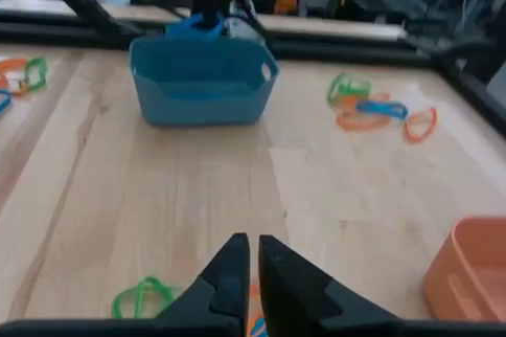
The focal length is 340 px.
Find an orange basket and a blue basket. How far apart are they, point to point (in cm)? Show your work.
Orange basket: at (495, 277), depth ≈ 26.1 cm
Blue basket: at (204, 80), depth ≈ 42.4 cm
Difference across the image ≈ 31.2 cm
Depth difference = 42.4 - 26.1 = 16.3 cm
Total distance = sqrt(difference across the image^2 + depth difference^2) = sqrt(31.2^2 + 16.3^2) = 35.2 cm
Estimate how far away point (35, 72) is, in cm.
42.1
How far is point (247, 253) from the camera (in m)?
0.090
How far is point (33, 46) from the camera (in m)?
0.470
